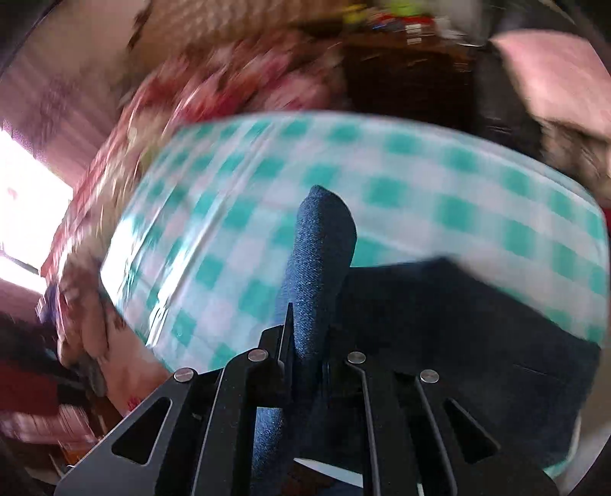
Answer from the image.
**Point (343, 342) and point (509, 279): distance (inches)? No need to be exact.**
12 in

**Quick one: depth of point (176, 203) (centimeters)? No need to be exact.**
50 cm

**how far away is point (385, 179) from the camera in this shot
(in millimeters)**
348 mm

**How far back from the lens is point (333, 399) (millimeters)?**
66 mm

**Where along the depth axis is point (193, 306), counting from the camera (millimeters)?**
372 mm

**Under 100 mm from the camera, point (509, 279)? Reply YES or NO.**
NO

